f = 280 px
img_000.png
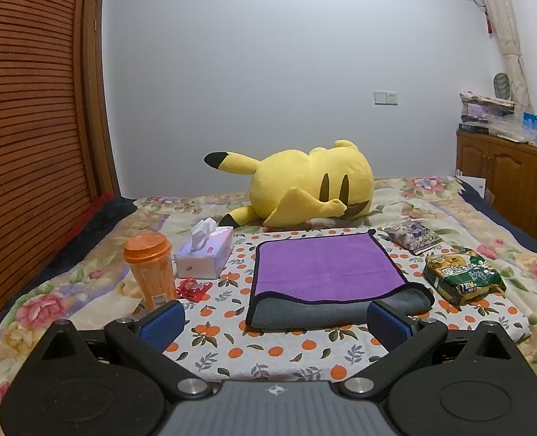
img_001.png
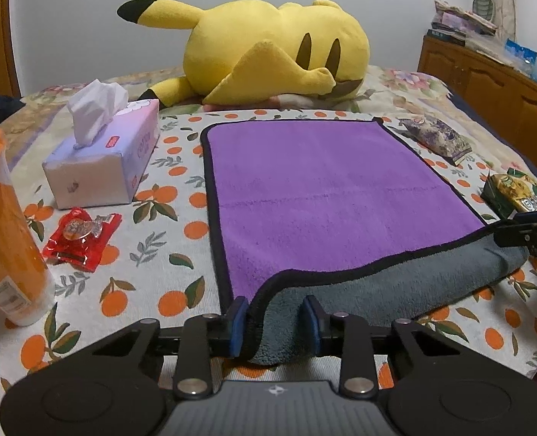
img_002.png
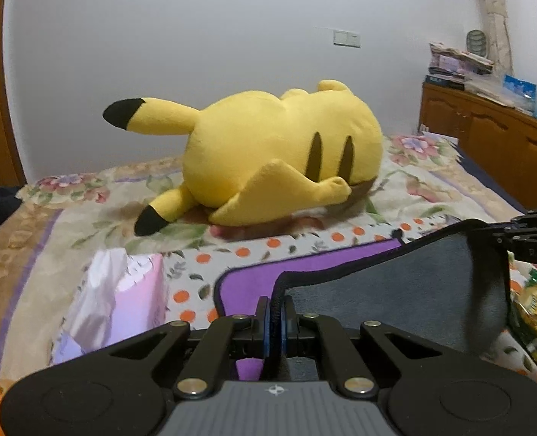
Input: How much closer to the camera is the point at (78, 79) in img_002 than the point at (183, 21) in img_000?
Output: 43.7 centimeters.
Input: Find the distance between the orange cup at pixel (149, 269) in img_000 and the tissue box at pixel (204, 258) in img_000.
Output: 15.1 centimeters.
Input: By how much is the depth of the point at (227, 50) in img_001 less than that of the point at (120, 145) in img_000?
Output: 142.6 centimeters.
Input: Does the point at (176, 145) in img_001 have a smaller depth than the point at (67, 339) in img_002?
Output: No.
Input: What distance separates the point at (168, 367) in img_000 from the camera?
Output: 6.5 centimeters.
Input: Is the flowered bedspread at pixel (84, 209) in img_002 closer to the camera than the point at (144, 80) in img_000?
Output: Yes.
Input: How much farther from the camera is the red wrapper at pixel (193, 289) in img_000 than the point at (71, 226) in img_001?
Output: 31.0 centimeters.
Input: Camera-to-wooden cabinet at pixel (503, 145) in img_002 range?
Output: 102.1 centimeters.
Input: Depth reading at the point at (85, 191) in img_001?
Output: 22.6 centimeters.
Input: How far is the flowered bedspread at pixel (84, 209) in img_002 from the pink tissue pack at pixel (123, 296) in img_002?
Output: 41.1 centimeters.
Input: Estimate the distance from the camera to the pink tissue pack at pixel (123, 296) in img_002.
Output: 24.2 centimeters.
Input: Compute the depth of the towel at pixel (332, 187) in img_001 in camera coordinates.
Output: 27.8 centimeters.
